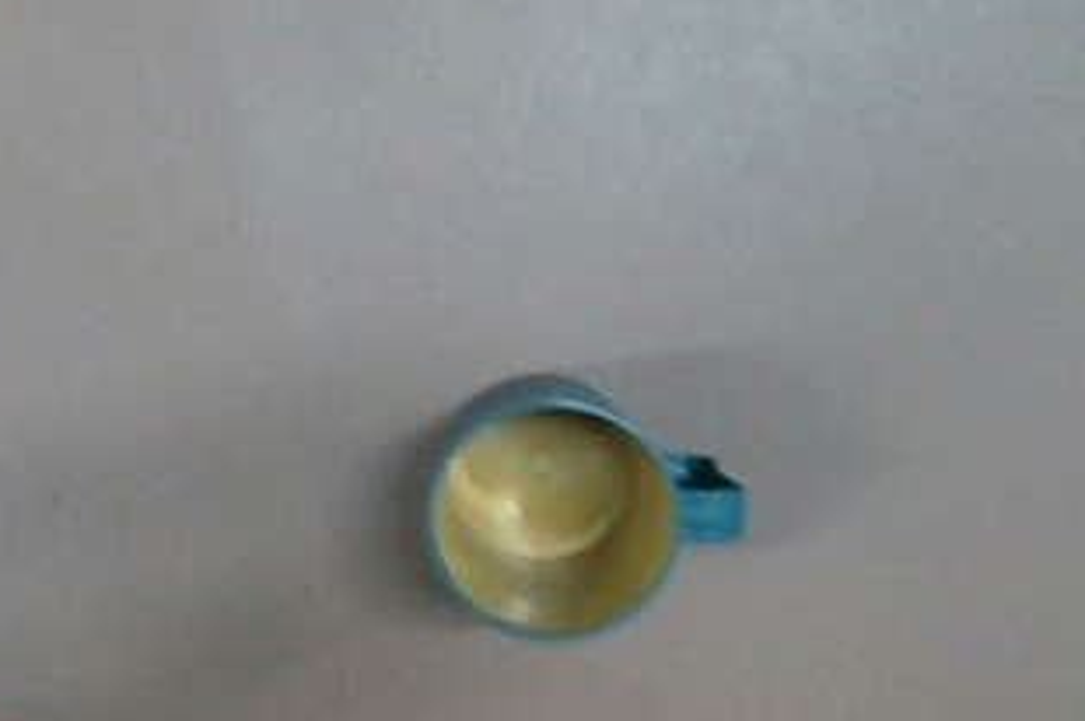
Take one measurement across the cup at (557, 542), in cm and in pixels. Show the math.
True size ≈ 9.3 cm
Opposite edges: (505, 633), (629, 422)
Apparent size = √((629 - 505)² + (633 - 422)²) = 245 px
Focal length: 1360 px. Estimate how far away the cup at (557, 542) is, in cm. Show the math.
Distance = focal length × true size / apparent size = 1360 × 9.3 / 245 = 51.6 cm
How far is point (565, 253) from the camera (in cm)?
52.1
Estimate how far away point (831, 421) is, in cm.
52.9
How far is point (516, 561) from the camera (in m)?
0.537
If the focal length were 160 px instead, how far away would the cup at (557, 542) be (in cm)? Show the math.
Distance = focal length × true size / apparent size = 160 × 9.3 / 245 = 6.1 cm
